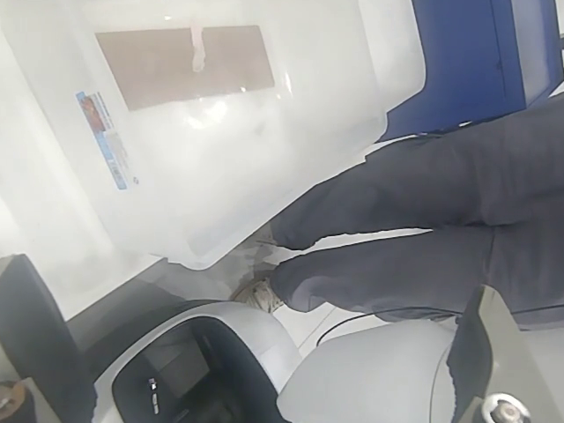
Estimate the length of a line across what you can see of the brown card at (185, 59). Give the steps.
Physical span ≈ 6.3 cm
Opposite edges: (180, 28), (192, 100)
Span in pixels = sqrt((192 - 180)^2 + (100 - 28)^2) = 73 px
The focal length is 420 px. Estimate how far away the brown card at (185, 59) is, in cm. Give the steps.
Depth = focal length * physical span / span in pixels = 420 * 6.3 / 73 = 36.2 cm
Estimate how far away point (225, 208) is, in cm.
39.8
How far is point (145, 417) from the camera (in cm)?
74.1
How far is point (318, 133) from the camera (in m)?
0.511
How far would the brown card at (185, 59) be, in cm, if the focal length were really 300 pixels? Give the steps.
Depth = focal length * physical span / span in pixels = 300 * 6.3 / 73 = 25.9 cm
